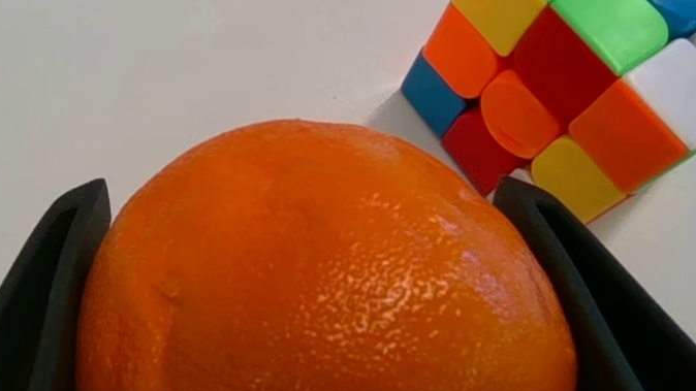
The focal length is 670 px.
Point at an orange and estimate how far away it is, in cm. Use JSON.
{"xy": [325, 360], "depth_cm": 7.0}
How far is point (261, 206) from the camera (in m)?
0.080
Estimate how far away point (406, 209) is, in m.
0.078
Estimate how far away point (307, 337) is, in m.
0.071
